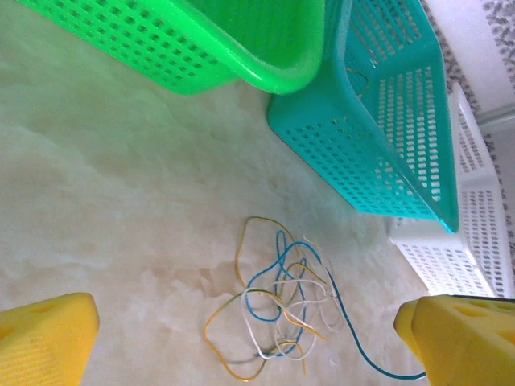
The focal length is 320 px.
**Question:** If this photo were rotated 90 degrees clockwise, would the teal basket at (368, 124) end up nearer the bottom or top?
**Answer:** bottom

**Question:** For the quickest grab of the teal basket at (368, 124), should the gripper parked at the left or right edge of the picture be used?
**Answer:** right

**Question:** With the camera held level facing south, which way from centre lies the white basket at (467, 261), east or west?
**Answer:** west

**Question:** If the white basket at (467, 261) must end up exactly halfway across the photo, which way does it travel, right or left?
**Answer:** left

